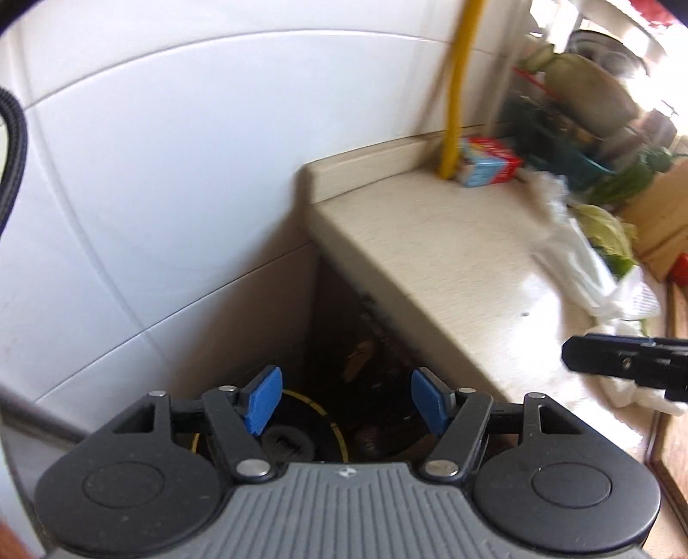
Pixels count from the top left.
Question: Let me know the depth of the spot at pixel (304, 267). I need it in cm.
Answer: 40.2 centimeters

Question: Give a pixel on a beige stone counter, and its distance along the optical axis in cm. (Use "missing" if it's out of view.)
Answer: (452, 258), 29.1 centimeters

